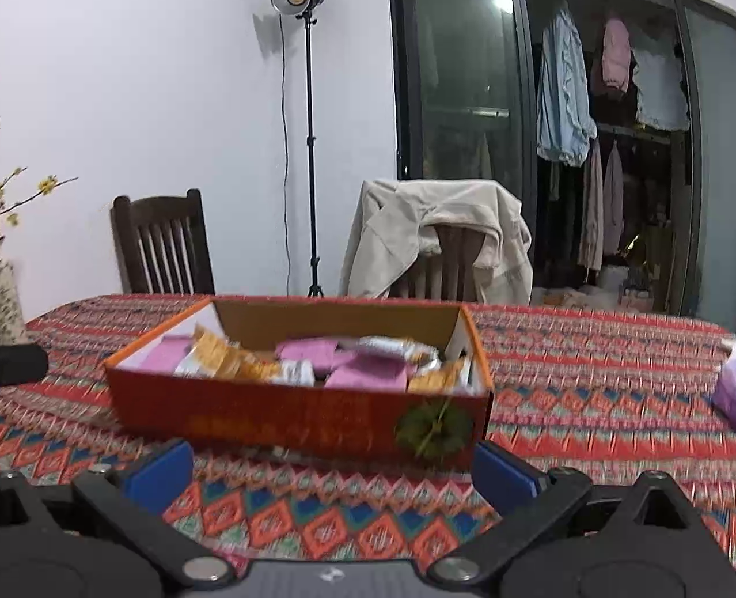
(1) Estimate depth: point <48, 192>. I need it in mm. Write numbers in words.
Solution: Five hundred fifty-five millimetres.
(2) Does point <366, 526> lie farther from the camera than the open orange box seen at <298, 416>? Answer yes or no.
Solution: No.
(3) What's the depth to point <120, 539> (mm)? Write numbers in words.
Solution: Fifty-six millimetres.
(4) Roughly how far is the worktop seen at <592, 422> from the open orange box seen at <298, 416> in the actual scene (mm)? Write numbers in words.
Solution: Two hundred eighty-one millimetres.
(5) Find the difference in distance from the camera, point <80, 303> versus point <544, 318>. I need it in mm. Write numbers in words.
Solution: One hundred eight millimetres.
